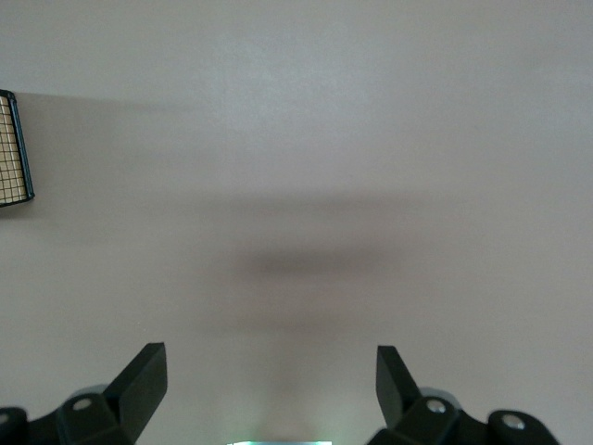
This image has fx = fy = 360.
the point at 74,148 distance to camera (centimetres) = 53.3
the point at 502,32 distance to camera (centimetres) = 49.8
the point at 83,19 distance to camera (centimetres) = 49.2
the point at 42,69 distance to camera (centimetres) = 50.7
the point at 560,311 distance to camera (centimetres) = 59.8
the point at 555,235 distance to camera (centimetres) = 56.7
